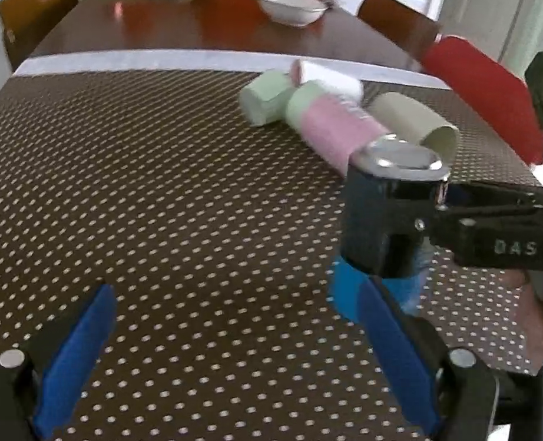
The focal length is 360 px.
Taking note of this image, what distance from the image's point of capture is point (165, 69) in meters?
0.496

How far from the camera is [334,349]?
0.250 meters

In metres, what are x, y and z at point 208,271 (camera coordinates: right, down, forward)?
(-0.048, 0.040, 0.274)

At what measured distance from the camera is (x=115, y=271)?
0.255 metres

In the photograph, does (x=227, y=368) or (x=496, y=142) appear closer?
(x=227, y=368)

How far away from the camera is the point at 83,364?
0.276 ft

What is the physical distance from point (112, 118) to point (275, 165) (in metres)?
0.201

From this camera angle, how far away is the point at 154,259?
270mm

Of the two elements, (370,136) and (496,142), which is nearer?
(370,136)

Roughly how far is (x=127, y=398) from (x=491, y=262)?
0.702 feet

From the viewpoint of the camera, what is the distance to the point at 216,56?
1.825ft

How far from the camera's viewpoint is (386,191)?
19.0cm

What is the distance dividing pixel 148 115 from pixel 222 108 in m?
0.096

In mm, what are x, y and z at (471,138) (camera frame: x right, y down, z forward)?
(337, -128, 529)

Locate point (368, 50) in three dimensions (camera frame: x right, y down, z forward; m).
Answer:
(0.233, -0.384, 0.749)

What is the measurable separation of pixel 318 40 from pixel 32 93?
0.589 meters

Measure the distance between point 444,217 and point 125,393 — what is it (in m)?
0.208

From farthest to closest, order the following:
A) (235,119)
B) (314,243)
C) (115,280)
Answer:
(235,119), (314,243), (115,280)

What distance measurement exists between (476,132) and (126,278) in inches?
23.21

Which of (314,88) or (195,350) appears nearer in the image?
(195,350)

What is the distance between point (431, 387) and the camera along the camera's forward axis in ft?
0.233

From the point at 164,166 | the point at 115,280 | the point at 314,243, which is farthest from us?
the point at 164,166

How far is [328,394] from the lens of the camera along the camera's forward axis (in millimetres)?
223
